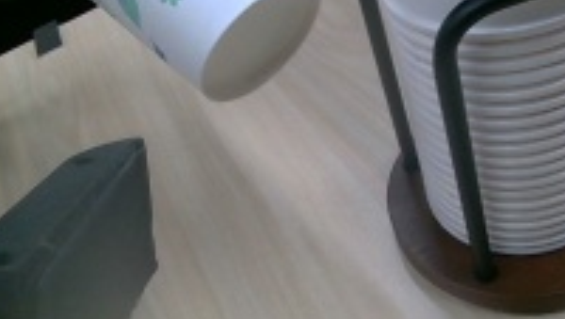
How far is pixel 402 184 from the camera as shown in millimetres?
261

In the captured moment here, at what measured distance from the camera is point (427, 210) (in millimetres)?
247

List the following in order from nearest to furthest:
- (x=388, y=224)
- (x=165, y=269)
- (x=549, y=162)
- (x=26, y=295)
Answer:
(x=26, y=295), (x=549, y=162), (x=388, y=224), (x=165, y=269)

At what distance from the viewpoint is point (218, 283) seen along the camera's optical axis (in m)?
0.273

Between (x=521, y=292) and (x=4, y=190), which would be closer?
(x=521, y=292)

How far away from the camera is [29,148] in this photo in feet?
1.313

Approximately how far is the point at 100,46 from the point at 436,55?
366 mm

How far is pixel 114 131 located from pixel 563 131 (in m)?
0.277

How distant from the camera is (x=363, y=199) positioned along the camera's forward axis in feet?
0.914

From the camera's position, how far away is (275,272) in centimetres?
26.7

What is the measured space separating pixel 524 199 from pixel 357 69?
0.167 meters

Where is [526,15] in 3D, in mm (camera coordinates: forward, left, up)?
(154, -64, 38)

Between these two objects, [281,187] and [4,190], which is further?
[4,190]

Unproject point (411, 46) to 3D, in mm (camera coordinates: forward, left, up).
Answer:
(179, -38, 34)

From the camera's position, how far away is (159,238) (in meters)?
0.305

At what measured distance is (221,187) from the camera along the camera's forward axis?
1.037 ft

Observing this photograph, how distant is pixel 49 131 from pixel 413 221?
26.2 centimetres

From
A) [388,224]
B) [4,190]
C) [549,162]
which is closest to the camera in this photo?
[549,162]

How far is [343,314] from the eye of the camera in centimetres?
24.1

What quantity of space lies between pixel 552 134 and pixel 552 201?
0.031 m

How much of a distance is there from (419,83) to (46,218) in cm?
13.6

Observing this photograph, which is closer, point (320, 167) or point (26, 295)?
point (26, 295)

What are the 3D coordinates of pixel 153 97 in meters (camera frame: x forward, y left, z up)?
(0.396, 0.080, 0.040)
